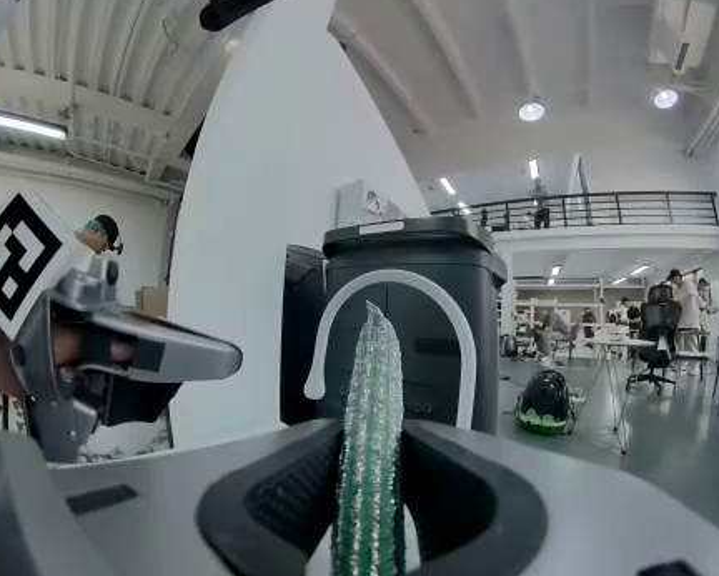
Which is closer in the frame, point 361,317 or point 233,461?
point 233,461

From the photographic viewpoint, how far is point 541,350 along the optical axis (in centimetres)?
373.5

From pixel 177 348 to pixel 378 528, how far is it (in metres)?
0.151

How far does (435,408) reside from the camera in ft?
1.880

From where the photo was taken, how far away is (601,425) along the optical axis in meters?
1.220

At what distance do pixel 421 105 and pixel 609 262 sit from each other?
516.4cm

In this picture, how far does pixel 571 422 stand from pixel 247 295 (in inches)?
77.71

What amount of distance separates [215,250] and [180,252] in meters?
0.111

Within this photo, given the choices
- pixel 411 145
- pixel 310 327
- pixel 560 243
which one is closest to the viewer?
pixel 310 327

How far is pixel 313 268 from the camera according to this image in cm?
110.4

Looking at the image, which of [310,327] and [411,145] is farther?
[411,145]

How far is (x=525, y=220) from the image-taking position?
4834 millimetres

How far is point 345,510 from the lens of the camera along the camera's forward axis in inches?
2.59

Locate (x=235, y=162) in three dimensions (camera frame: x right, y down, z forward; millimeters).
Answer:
(-306, -308, 555)

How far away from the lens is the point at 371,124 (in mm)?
2514

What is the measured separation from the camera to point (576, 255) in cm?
425.8

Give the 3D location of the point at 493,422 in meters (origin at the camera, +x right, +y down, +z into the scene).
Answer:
(0.364, 0.368, 0.575)

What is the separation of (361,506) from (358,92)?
3185 mm

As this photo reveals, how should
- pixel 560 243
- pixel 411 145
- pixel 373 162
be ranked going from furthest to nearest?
pixel 411 145 → pixel 560 243 → pixel 373 162

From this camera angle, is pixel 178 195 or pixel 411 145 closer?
pixel 178 195

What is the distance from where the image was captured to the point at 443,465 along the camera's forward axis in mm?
66

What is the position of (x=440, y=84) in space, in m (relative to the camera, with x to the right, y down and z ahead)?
(1.471, -3.970, 3.955)

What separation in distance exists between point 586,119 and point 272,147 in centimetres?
617.4
